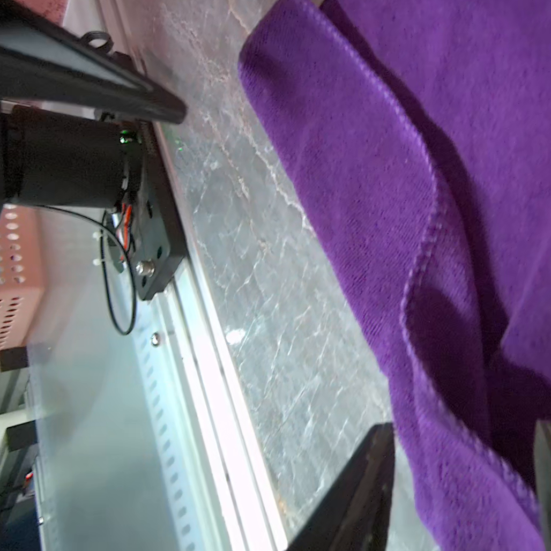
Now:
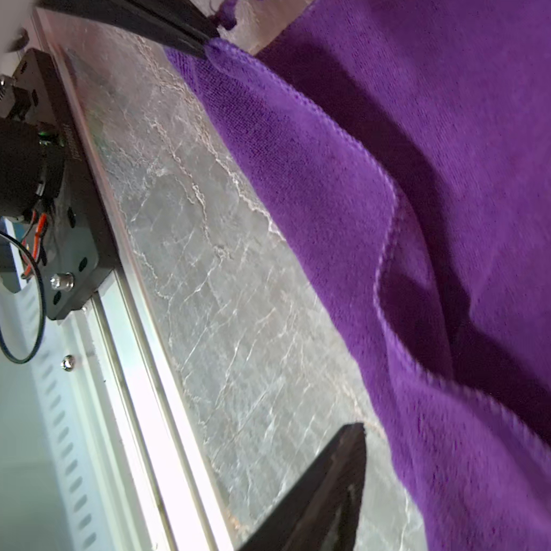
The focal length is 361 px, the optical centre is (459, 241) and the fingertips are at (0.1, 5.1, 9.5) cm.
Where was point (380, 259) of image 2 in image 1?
[411, 271]
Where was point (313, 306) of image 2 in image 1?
[343, 308]
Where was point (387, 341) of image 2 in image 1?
[412, 366]
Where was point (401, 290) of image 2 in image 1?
[433, 309]
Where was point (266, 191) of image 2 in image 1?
[310, 191]
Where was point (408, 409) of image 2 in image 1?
[431, 451]
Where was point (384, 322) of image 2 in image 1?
[409, 345]
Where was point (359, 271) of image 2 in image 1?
[393, 283]
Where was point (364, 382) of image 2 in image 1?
[391, 402]
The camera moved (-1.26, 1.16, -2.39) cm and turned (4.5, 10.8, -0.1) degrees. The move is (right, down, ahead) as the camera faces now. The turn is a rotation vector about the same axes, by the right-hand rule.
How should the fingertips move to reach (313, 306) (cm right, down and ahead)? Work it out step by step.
In image 1: (343, 308)
Lens distortion: small
With the camera's turn undone = (343, 308) rotated by (-4.5, -10.8, 0.1) degrees = (259, 345)
Disparity in x = 259 - 313 = -54 px
Pixels from centre = 259 - 459 = -200 px
Depth = (focal length × move right - pixels from centre × move ahead) / disparity = (361 × (-1.26) - (-200) × (-2.39)) / (-54) = (-454.86 - 478) / (-54) = -932.86 / (-54) = 17.3 cm
Right of the camera ≈ -7.0 cm
Down from the camera ≈ 2.9 cm
Offset = (right, down, depth) - fingertips = (-7.0, 2.9, 17.3) - (0.1, 5.1, 9.5) = (-7.1, -2.2, 7.8) cm
Between the fingers? no
